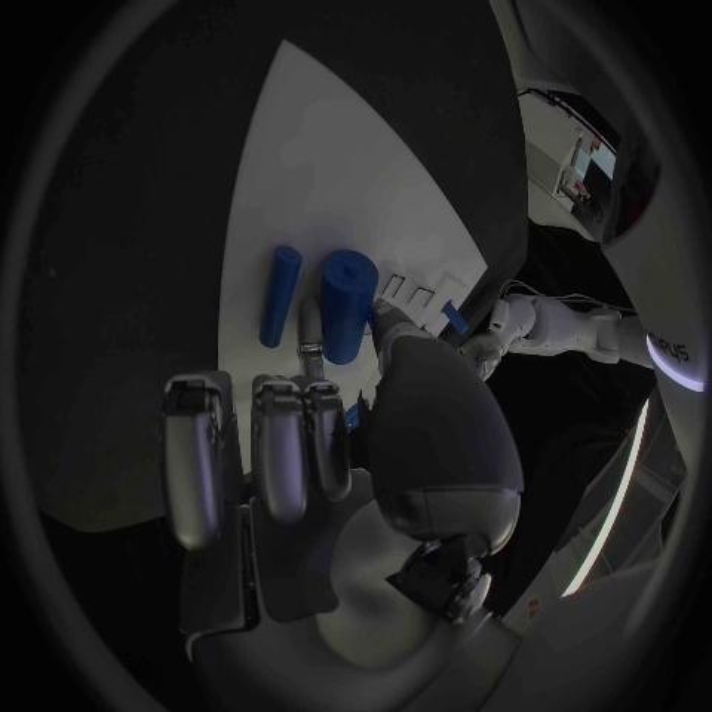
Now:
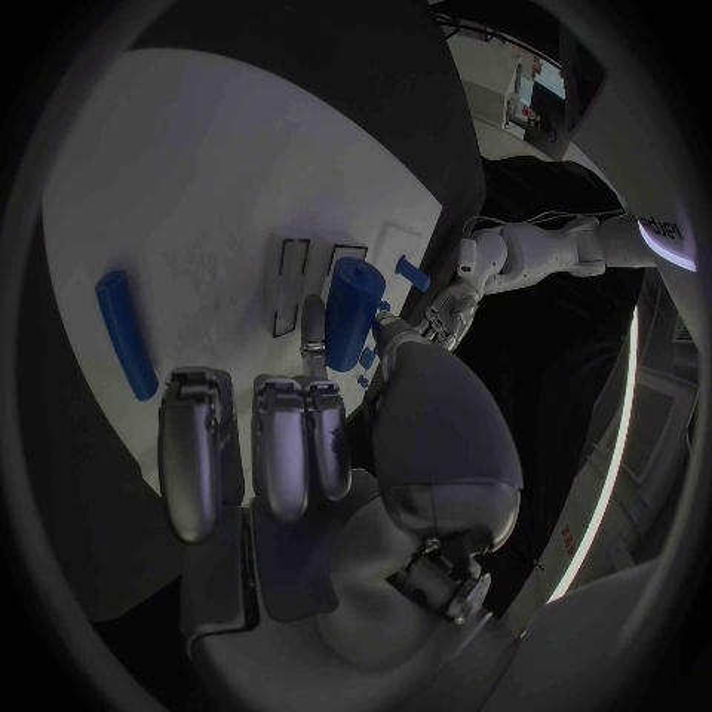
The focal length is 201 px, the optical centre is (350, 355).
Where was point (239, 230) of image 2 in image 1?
[364, 253]
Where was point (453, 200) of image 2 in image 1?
[496, 261]
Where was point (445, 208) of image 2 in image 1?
[489, 268]
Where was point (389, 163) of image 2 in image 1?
[459, 231]
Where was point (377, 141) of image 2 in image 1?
[457, 214]
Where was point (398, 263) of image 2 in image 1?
[445, 305]
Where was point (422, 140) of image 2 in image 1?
[485, 215]
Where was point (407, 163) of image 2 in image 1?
[471, 232]
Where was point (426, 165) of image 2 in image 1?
[483, 234]
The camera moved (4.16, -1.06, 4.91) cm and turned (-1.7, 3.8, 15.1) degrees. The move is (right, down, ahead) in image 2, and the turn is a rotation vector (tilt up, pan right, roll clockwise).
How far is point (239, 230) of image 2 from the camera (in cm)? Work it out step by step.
Same point in image 1: (364, 253)
Lens distortion: too large to triangulate
Estimated depth ≈ 8.6 cm
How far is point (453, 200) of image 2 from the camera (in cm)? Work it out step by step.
Same point in image 1: (496, 261)
Lens distortion: too large to triangulate
Estimated depth ≈ 28.8 cm
